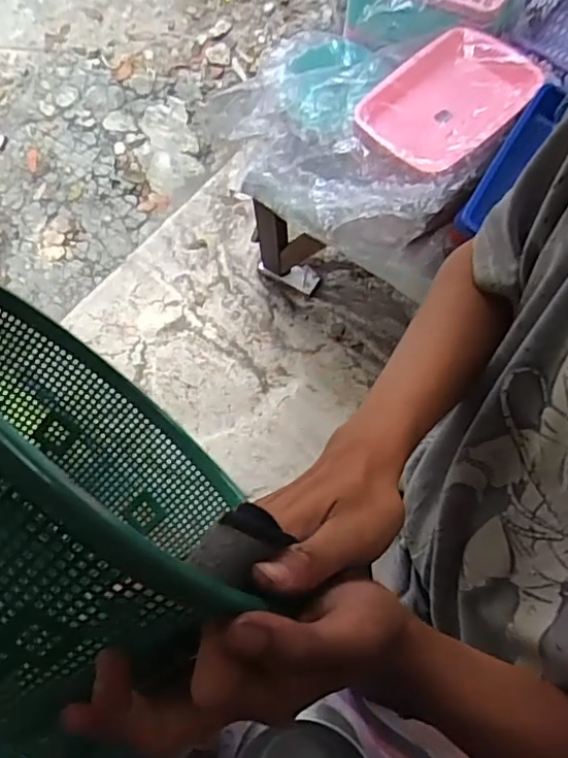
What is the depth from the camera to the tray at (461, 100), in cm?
107.0
